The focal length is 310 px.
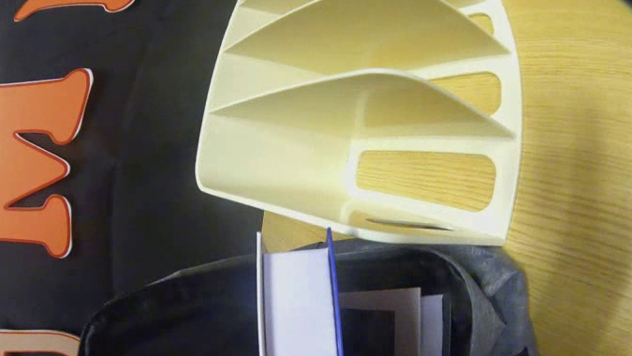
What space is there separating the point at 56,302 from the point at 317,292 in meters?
0.560

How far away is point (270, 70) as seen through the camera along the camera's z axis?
0.329 meters

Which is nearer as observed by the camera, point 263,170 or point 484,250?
point 484,250

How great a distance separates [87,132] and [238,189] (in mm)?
340

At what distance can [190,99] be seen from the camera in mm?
497

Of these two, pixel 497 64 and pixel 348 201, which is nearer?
pixel 497 64

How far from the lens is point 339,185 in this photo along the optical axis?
35.9 cm

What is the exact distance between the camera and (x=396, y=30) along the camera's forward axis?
8.72 inches

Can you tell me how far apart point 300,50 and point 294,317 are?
288 mm

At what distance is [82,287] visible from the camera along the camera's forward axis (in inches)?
15.18

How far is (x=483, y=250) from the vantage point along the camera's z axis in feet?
0.572

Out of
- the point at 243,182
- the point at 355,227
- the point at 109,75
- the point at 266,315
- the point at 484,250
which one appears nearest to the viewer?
the point at 266,315

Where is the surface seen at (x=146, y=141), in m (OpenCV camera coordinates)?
(-0.285, -0.086, 0.457)

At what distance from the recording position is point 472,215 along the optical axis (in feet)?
0.703

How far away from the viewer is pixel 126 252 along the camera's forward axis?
442 mm

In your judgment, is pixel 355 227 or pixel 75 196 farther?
pixel 75 196

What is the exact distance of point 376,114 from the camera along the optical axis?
0.780 feet

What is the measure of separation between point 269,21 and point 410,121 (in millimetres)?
212

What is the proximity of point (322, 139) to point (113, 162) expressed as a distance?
34.8 centimetres

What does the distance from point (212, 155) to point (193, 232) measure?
28.6cm

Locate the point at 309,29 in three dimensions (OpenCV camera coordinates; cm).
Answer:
(-0.3, -15.7, 24.4)

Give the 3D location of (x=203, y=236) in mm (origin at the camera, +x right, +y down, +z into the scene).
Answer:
(-215, 120, 533)

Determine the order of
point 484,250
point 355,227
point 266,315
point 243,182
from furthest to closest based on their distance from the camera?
point 243,182
point 484,250
point 355,227
point 266,315
